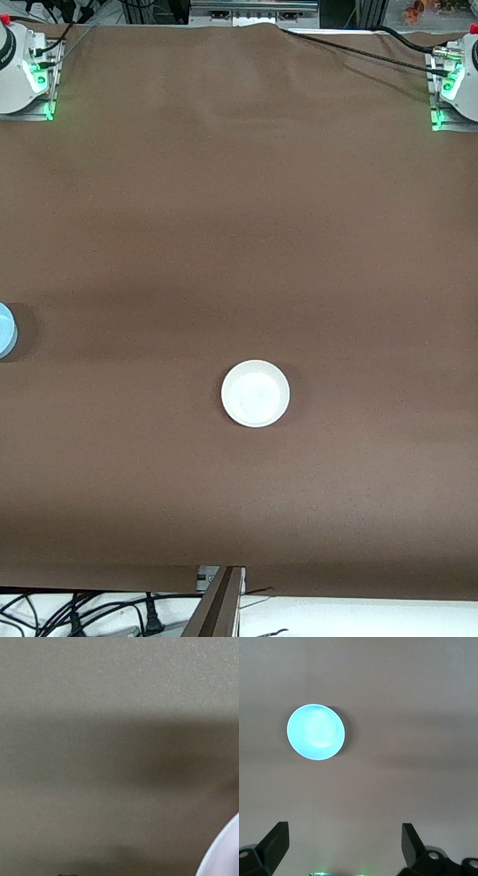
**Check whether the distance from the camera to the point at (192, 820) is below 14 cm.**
no

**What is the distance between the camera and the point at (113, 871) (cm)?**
21.1 cm

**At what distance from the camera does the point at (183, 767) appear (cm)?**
19.7 cm

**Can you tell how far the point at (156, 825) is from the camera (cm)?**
20.3 cm

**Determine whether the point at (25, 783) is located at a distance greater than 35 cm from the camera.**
no

